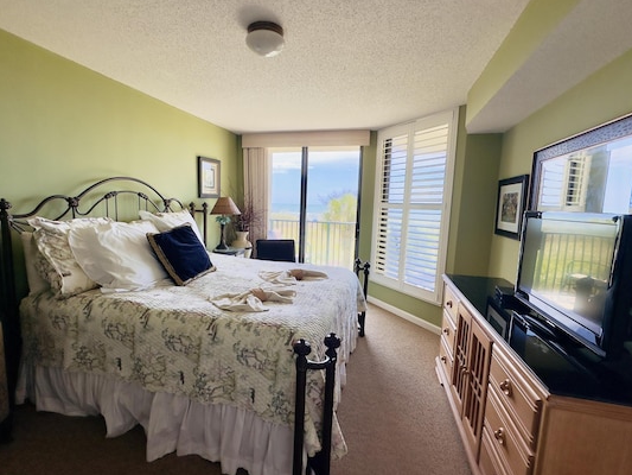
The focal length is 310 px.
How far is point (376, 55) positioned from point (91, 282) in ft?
8.03

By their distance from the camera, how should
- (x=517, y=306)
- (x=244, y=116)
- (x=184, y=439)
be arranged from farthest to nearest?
(x=244, y=116) > (x=517, y=306) > (x=184, y=439)

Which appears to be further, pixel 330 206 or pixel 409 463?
pixel 330 206

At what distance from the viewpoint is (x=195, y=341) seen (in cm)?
158

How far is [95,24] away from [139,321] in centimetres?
178

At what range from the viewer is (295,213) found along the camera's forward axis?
495 centimetres

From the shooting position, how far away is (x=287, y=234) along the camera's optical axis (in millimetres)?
5135

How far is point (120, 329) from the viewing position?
1.70 m

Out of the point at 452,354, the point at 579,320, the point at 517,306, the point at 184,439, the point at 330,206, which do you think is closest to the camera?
the point at 579,320

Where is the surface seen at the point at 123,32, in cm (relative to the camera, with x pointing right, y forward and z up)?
(-120, 188, 127)

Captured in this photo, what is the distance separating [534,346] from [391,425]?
3.60 feet

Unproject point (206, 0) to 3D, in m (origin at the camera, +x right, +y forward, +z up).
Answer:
(-0.57, 1.57, 1.22)

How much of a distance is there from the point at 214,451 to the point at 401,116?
11.9 ft

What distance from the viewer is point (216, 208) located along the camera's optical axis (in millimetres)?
3898

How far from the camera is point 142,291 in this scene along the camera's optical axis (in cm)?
198

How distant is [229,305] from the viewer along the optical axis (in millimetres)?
1727

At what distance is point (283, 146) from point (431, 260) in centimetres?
261

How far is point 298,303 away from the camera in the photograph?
1908 millimetres

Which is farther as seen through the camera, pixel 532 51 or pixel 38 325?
pixel 38 325

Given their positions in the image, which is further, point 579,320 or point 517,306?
point 517,306

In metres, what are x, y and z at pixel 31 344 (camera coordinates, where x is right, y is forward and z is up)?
(-1.81, 1.86, -0.68)

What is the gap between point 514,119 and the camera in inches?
106

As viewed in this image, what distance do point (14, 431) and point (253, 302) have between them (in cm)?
161
